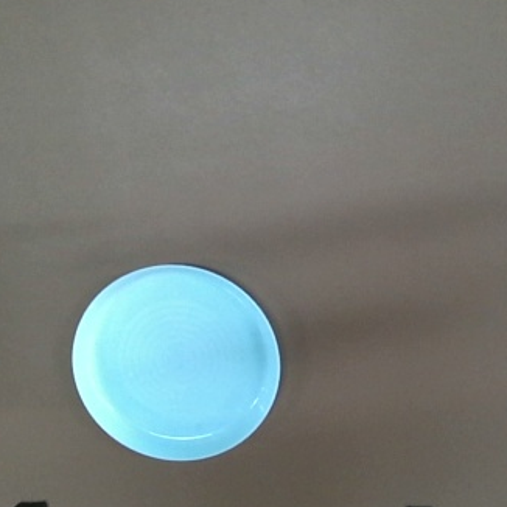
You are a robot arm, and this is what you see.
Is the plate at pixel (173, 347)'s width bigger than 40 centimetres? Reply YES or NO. NO
